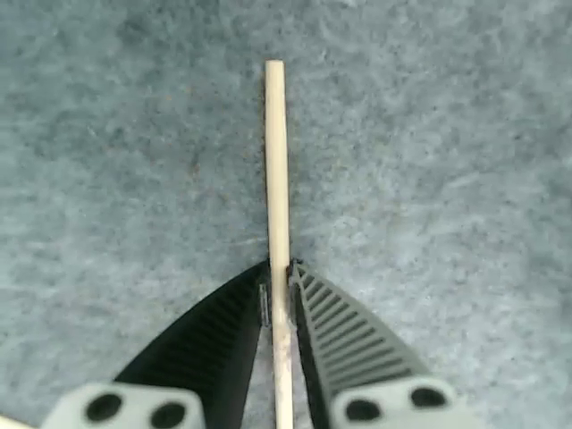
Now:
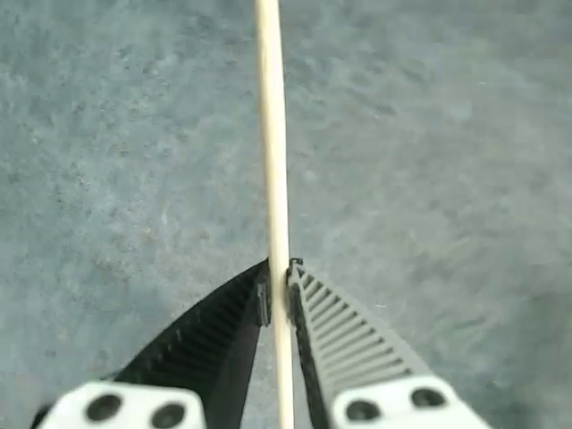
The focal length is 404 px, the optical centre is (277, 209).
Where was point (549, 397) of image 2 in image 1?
out of view
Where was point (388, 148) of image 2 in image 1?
hidden
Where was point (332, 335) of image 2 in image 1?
moved
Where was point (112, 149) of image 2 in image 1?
out of view
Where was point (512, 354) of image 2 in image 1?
out of view
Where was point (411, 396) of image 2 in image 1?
on the gripper
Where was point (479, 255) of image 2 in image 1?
out of view
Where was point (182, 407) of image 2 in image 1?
on the gripper
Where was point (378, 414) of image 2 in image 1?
on the gripper
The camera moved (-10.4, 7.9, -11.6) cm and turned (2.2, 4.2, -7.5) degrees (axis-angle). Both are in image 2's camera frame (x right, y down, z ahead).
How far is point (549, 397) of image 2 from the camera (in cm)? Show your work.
Same point in image 1: out of view, so can't triangulate
Depth by eye ≈ 29.9 cm
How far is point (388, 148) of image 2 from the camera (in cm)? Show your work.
Same point in image 1: hidden, so can't triangulate
Depth by eye ≈ 22.6 cm
